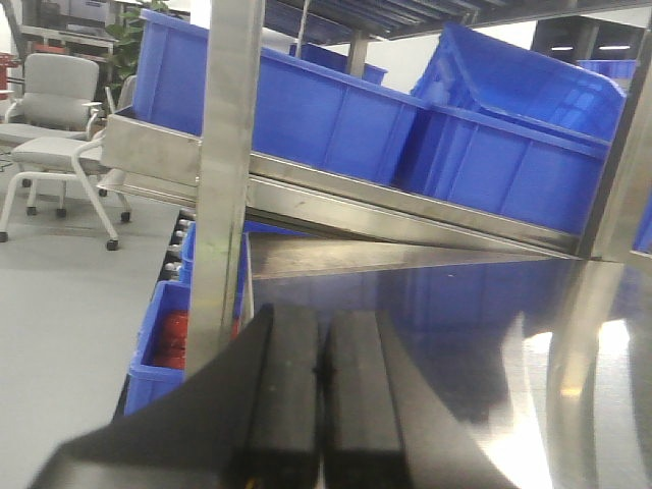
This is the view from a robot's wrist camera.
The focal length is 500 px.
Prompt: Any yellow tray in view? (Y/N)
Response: N

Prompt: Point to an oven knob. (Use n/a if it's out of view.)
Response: n/a

